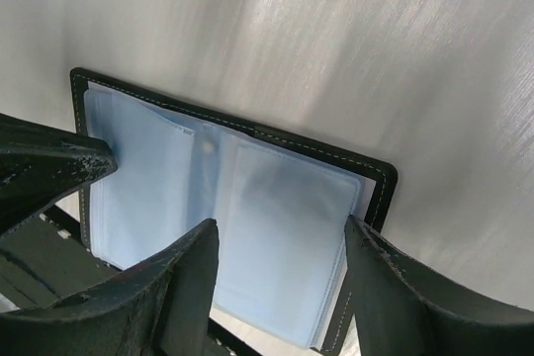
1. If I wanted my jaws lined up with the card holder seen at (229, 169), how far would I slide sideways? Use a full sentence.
Relative to the jaws, the side-to-side position of the card holder seen at (229, 169) is 22mm to the left.
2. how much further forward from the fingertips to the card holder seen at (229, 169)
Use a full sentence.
The axial distance from the jaws to the card holder seen at (229, 169) is 25mm.
